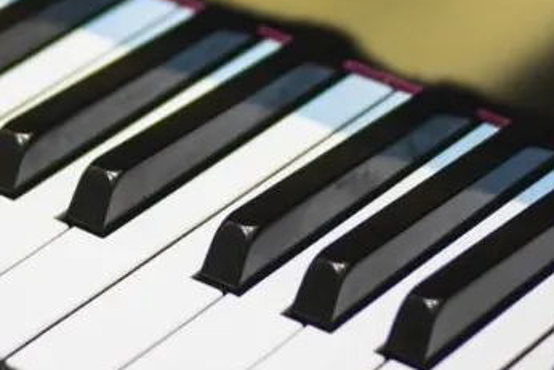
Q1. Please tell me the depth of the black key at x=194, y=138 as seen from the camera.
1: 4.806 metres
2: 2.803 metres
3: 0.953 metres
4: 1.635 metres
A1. 3

